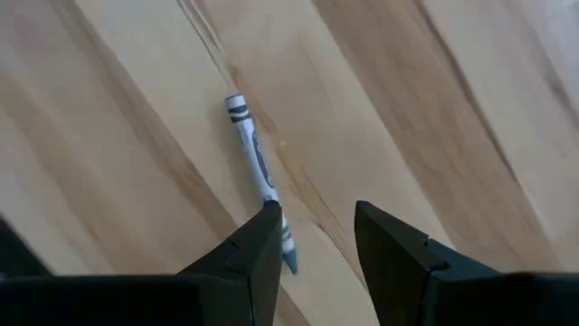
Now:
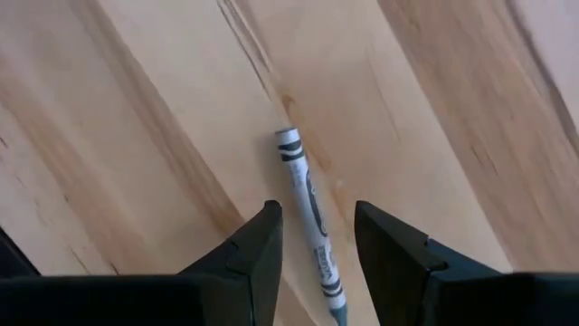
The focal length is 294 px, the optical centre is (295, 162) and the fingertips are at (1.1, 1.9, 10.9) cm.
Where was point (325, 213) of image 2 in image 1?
[271, 168]
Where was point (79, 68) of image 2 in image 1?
[58, 55]
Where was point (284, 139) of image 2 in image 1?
[232, 103]
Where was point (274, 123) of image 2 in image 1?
[224, 92]
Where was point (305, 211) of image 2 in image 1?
[252, 165]
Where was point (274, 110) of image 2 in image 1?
[224, 81]
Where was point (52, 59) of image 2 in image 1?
[35, 48]
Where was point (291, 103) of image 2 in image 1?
[238, 74]
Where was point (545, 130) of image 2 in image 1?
[449, 94]
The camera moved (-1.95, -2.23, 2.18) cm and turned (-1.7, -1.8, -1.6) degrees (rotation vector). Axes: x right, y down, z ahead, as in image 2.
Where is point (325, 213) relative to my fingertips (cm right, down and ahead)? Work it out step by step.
Same point in image 1: (271, 168)
Lens distortion: small
Corrected for the turn = (271, 168) rotated by (1.7, 1.8, 1.6) degrees = (280, 159)
Disparity in y = 159 - 213 = -54 px
Pixels from centre = 159 - 162 = -3 px
Depth = (focal length × move down - pixels from centre × move ahead) / disparity = (294 × (-2.23) - (-3) × 2.18) / (-54) = (-655.62 - (-6.54)) / (-54) = -649.08 / (-54) = 12.0 cm
Right of the camera = (x - centre x) × depth / focal length = (325 - 295) × 12.0 / 294 = 1.2 cm
Down from the camera = (y - centre y) × depth / focal length = (213 - 162) × 12.0 / 294 = 2.1 cm
From the fingertips = (right, down, depth) - fingertips = (1.2, 2.1, 12.0) - (1.1, 1.9, 10.9) = (0.1, 0.2, 1.1) cm
Would closing now pinch that exact spot? maybe
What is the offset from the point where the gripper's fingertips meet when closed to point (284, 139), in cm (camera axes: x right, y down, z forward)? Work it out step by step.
Same point in image 1: (232, 103)
Lens distortion: small
Corrected for the turn = (232, 103) rotated by (1.7, 1.8, 1.6) degrees = (243, 93)
Disparity in y = 93 - 139 = -46 px
Pixels from centre = 93 - 162 = -69 px
Depth = (focal length × move down - pixels from centre × move ahead) / disparity = (294 × (-2.23) - (-69) × 2.18) / (-46) = (-655.62 - (-150.42)) / (-46) = -505.2 / (-46) = 11.0 cm
Right of the camera = (x - centre x) × depth / focal length = (284 - 295) × 11.0 / 294 = -0.4 cm
Down from the camera = (y - centre y) × depth / focal length = (139 - 162) × 11.0 / 294 = -0.9 cm
From the fingertips = (right, down, depth) - fingertips = (-0.4, -0.9, 11.0) - (1.1, 1.9, 10.9) = (-1.5, -2.8, 0.1) cm
Would closing now pinch that exact spot? no
